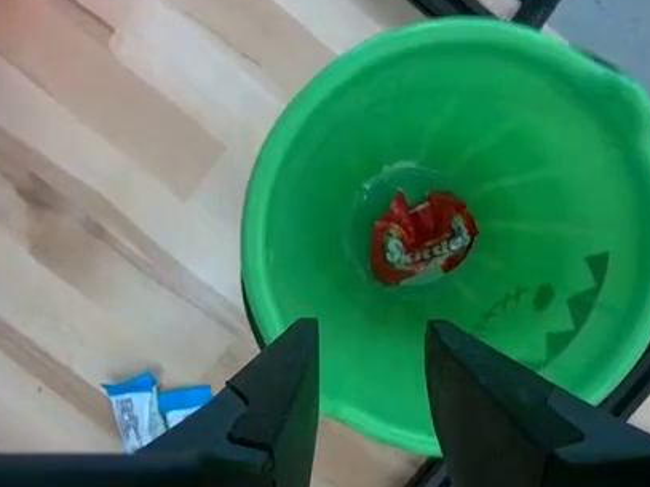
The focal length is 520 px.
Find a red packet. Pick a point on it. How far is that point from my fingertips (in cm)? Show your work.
Where the fingertips would meet: pixel (387, 349), depth ≈ 10.9 cm
Red packet: pixel (425, 233), depth ≈ 31.5 cm
Forward = object depth - fingertip depth = 31.5 - 10.9 = 20.6 cm
Right of the fingertips ≈ 4.3 cm
Down from the fingertips ≈ -3.5 cm
Total distance = √(forward² + right² + down²) = √(20.6² + 4.3² + (-3.5)²) = 21.3 cm
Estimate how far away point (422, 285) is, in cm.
32.7
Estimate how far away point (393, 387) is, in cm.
23.3
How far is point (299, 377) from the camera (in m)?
0.078
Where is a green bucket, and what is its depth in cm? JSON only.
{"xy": [463, 109], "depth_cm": 25.4}
